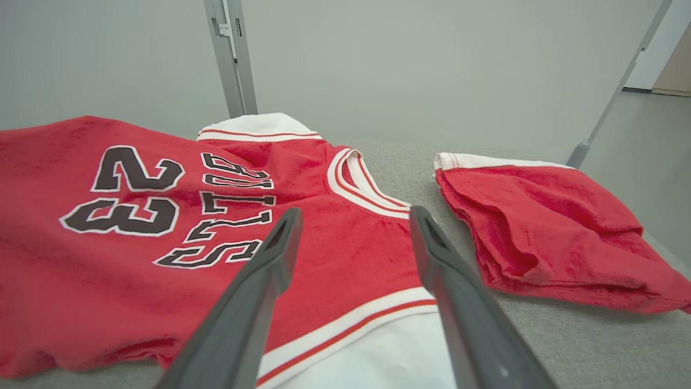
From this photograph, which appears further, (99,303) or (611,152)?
(611,152)

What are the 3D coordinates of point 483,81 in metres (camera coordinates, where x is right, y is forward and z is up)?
(0.354, 0.668, 0.287)

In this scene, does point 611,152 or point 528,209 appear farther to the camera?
point 611,152

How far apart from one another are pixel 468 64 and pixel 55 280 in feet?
2.566

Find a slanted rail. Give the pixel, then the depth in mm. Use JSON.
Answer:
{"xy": [615, 92], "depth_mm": 690}

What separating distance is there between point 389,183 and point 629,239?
8.58 inches

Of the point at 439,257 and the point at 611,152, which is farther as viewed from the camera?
the point at 611,152

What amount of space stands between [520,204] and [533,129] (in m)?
0.691

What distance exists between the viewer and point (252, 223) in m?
0.226

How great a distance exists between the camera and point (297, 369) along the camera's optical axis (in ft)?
0.463

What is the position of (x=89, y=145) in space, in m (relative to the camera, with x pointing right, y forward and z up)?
(-0.228, 0.230, 0.044)

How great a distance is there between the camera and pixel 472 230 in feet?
0.685

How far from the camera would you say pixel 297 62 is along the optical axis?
62.9 cm

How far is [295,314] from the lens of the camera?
0.536 feet

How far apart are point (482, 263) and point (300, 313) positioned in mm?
138

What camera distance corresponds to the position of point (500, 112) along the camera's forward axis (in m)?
0.717

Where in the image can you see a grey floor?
(647, 162)

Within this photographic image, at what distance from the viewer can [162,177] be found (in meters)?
0.224

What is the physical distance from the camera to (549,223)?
19.3 centimetres
